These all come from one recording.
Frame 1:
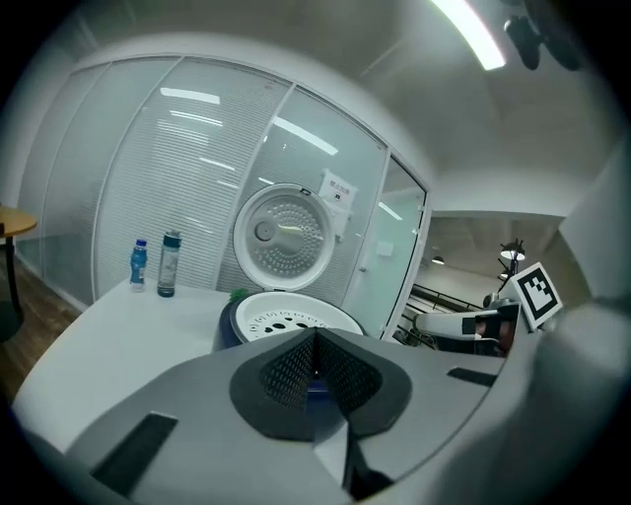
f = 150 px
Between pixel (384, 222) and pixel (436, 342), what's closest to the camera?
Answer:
Looking at pixel (384, 222) and pixel (436, 342), what sits nearer the lens is pixel (436, 342).
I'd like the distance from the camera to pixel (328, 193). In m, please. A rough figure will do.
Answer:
Pixel (328, 193) lies at roughly 1.1 m from the camera.
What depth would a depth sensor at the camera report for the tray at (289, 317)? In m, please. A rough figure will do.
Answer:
From where the picture was taken, the tray at (289, 317) is about 0.3 m away.
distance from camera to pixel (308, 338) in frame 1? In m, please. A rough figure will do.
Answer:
Looking through the camera, pixel (308, 338) in frame 1 is about 0.1 m away.
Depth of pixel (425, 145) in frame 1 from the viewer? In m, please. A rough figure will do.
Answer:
From the lens, pixel (425, 145) in frame 1 is about 1.6 m away.
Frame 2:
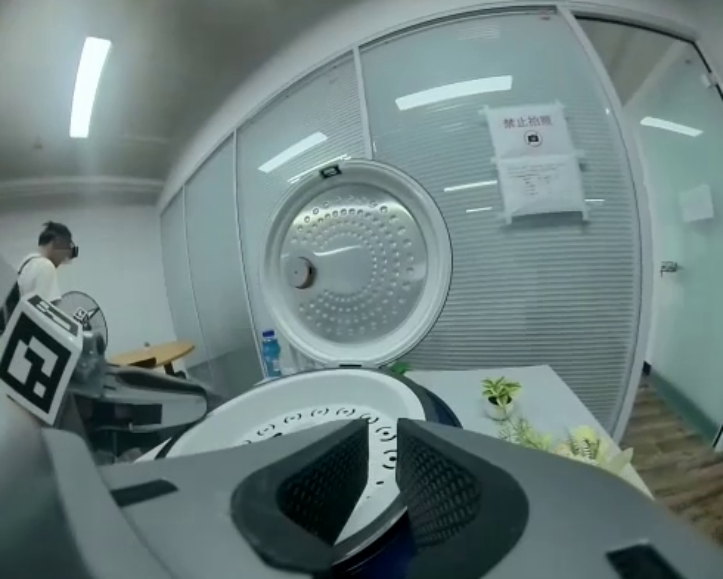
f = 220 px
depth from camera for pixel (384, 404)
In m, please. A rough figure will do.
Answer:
The scene depth at pixel (384, 404) is 0.2 m.
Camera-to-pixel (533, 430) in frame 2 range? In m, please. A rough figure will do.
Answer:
Pixel (533, 430) in frame 2 appears at a camera distance of 0.2 m.
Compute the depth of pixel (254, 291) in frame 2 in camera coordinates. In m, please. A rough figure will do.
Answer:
The range from the camera to pixel (254, 291) in frame 2 is 1.5 m.
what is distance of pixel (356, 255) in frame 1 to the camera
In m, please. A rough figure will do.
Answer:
The camera sees pixel (356, 255) in frame 1 at a depth of 1.4 m.
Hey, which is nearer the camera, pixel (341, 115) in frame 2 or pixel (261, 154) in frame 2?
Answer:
In the comparison between pixel (341, 115) in frame 2 and pixel (261, 154) in frame 2, the closer to the camera is pixel (341, 115) in frame 2.
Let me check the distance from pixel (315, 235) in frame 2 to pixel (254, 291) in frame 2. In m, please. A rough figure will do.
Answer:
Taking depth into account, pixel (315, 235) in frame 2 and pixel (254, 291) in frame 2 are 1.4 m apart.
